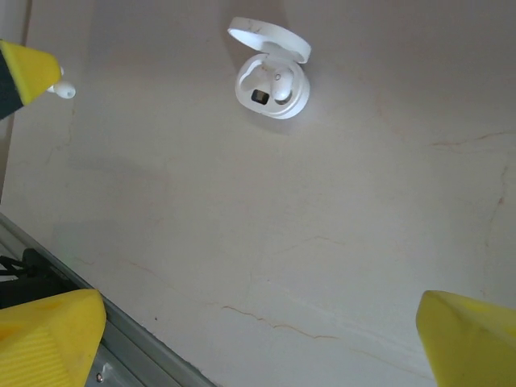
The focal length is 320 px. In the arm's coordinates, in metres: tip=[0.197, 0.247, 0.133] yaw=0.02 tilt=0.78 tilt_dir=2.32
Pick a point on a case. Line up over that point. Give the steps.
Case: at (273, 80)
Where the gripper would land: (368, 262)
Offset right in the picture ≈ -0.054 m
Offset up in the picture ≈ 0.120 m
Picture right, in the arm's axes = (cos(yaw), sin(yaw)) = (cos(0.02), sin(0.02)) = (1.000, 0.020)
Picture up, in the arm's axes = (-sin(yaw), cos(yaw)) = (-0.020, 1.000)
Move = offset right × picture right + offset up × picture up = -0.054 × (1.000, 0.020) + 0.120 × (-0.020, 1.000) = (-0.056, 0.119) m
New position = tip + move = (0.197, 0.247) + (-0.056, 0.119) = (0.141, 0.366) m
Distance to move = √((-0.056)² + 0.119²) = 0.132 m
Lined up before moving (within 0.02 m)? 0.132 ≥ 0.02, so no
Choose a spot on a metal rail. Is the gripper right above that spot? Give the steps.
Metal rail: at (121, 354)
Where the gripper would land: (368, 262)
Offset right in the picture ≈ -0.256 m
Offset up in the picture ≈ -0.115 m
Picture right, in the arm's axes = (cos(yaw), sin(yaw)) = (cos(0.02), sin(0.02)) = (1.000, 0.020)
Picture up, in the arm's axes = (-sin(yaw), cos(yaw)) = (-0.020, 1.000)
Move = offset right × picture right + offset up × picture up = -0.256 × (1.000, 0.020) + (-0.115) × (-0.020, 1.000) = (-0.254, -0.120) m
New position = tip + move = (0.197, 0.247) + (-0.254, -0.120) = (-0.057, 0.127) m
Distance to move = √((-0.254)² + (-0.120)²) = 0.281 m
Lined up (within 0.02 m)? 0.281 ≥ 0.02, so no
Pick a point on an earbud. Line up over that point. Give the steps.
Earbud: at (62, 90)
Where the gripper would land: (368, 262)
Offset right in the picture ≈ -0.223 m
Offset up in the picture ≈ 0.132 m
Picture right, in the arm's axes = (cos(yaw), sin(yaw)) = (cos(0.02), sin(0.02)) = (1.000, 0.020)
Picture up, in the arm's axes = (-sin(yaw), cos(yaw)) = (-0.020, 1.000)
Move = offset right × picture right + offset up × picture up = -0.223 × (1.000, 0.020) + 0.132 × (-0.020, 1.000) = (-0.226, 0.128) m
New position = tip + move = (0.197, 0.247) + (-0.226, 0.128) = (-0.029, 0.375) m
Distance to move = √((-0.226)² + 0.128²) = 0.260 m
Lined up before moving (within 0.02 m)? 0.260 ≥ 0.02, so no
